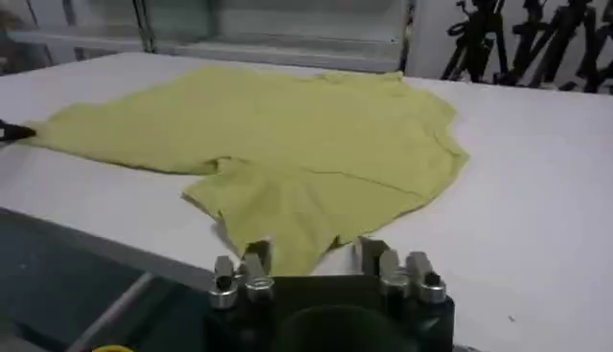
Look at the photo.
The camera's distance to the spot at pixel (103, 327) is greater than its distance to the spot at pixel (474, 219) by 61 centimeters.
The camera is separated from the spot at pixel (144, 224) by 28 centimeters.
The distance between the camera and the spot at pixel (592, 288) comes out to 22 centimeters.
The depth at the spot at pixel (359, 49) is 105 centimeters.
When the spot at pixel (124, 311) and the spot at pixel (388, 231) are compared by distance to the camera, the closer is the spot at pixel (388, 231).
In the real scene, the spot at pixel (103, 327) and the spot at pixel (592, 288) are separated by 109 centimeters, point to point.
